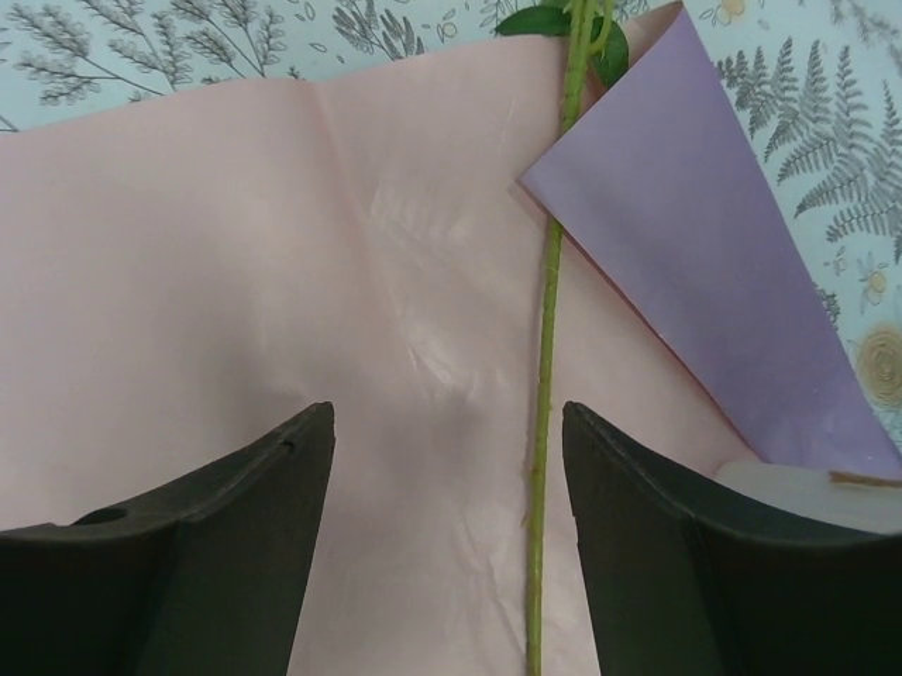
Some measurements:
I need to move sideways to line up with the thin green stem at pixel (533, 555), and the move is 3 cm to the right.
Distance from the claw tips to the purple sheet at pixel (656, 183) is estimated at 13 cm.
The thin green stem at pixel (533, 555) has a depth from the camera of 21 cm.
